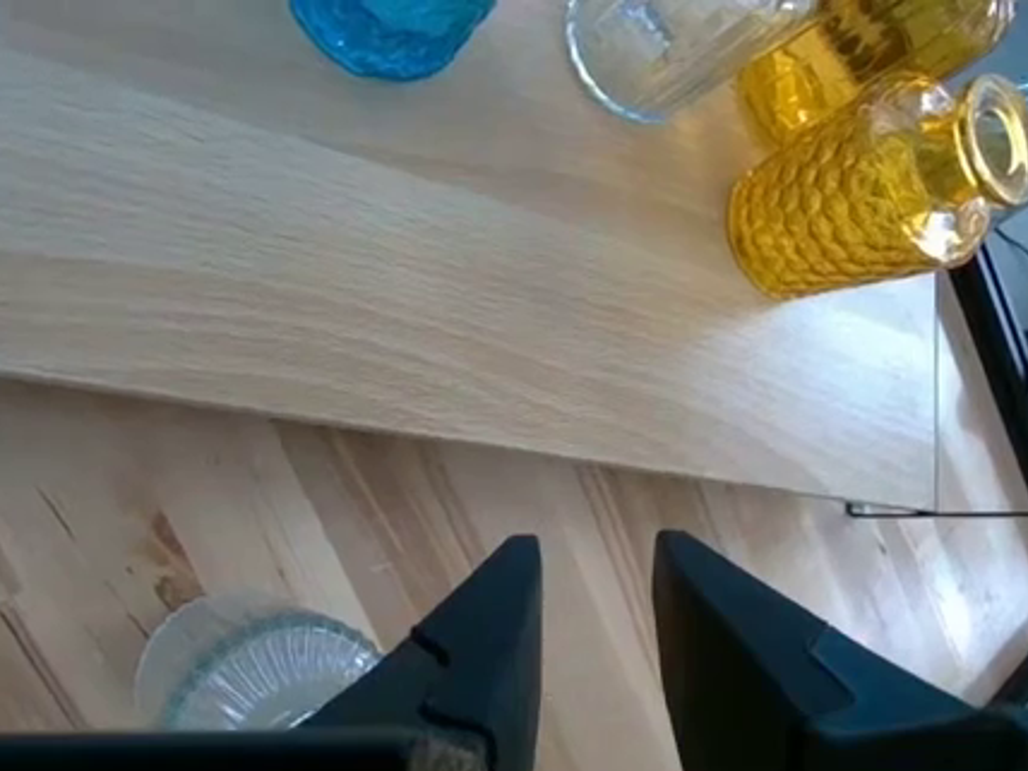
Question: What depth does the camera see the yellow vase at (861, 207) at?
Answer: About 27.2 centimetres

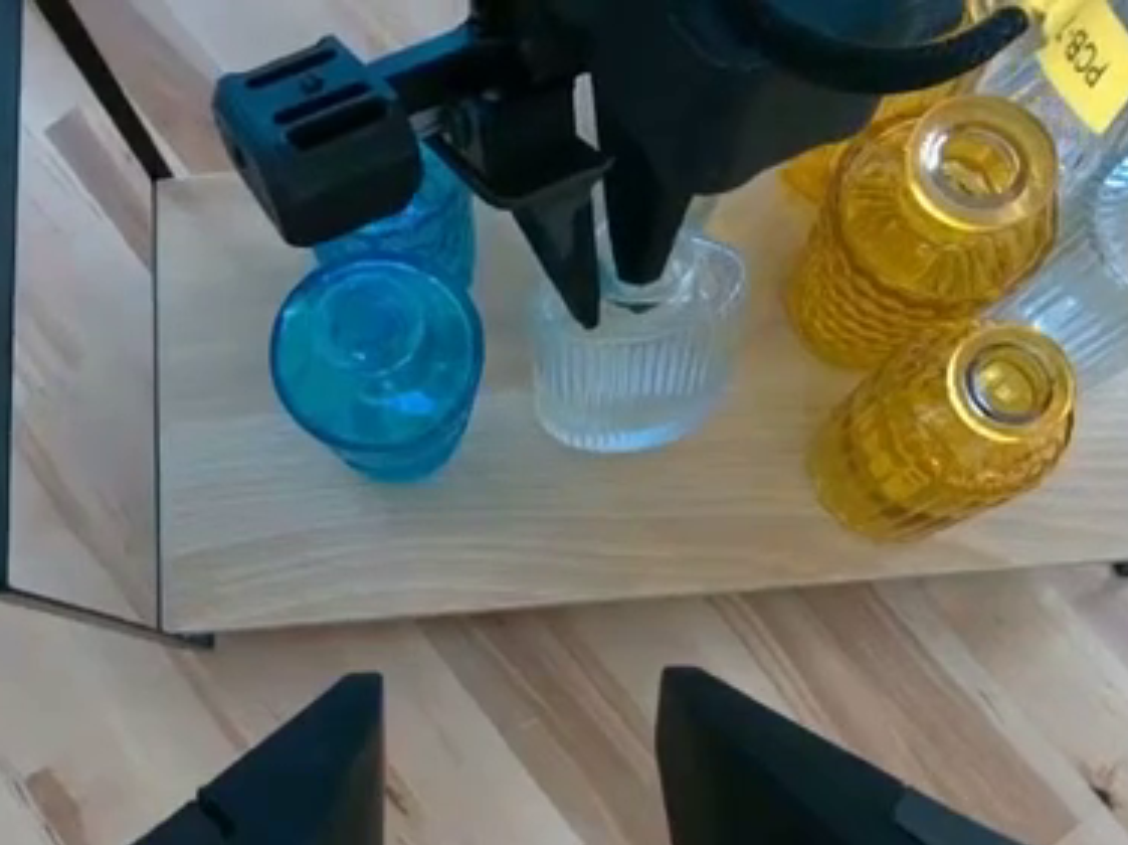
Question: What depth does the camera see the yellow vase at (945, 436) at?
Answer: About 29.5 centimetres

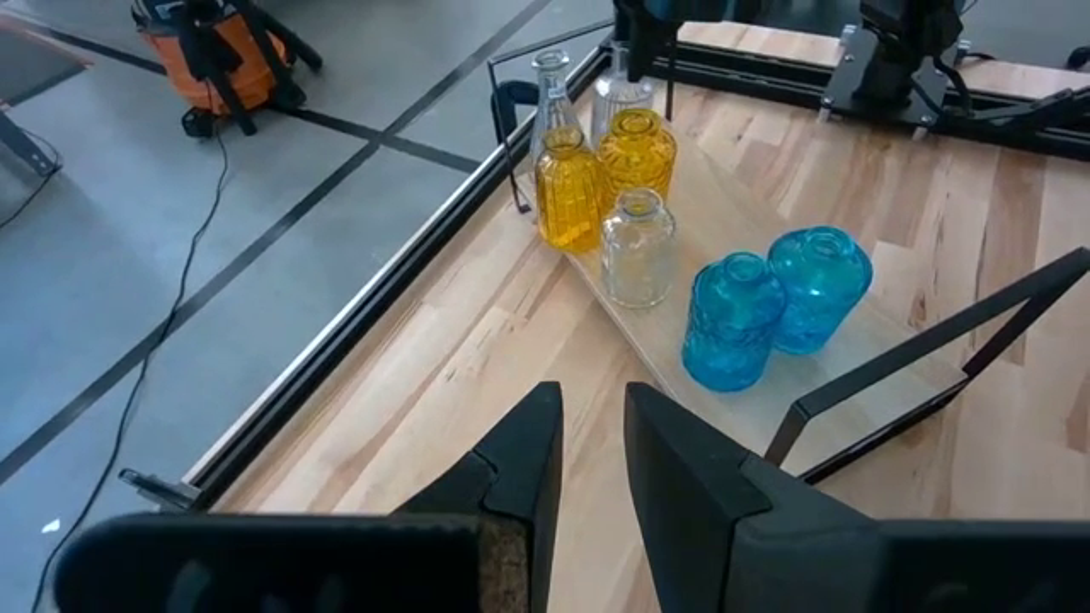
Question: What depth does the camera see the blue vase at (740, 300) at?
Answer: About 35.5 centimetres

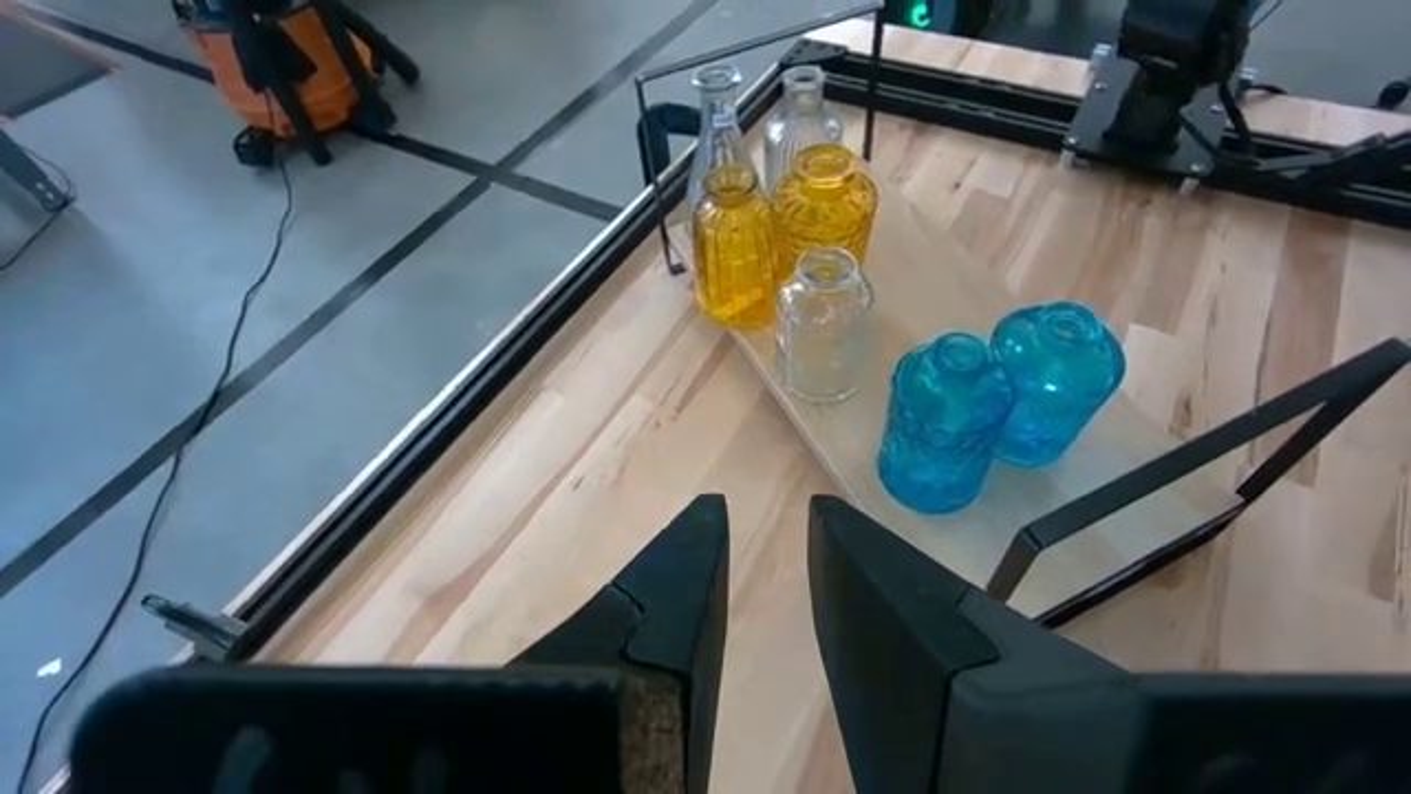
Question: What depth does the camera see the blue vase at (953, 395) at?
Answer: About 35.6 centimetres

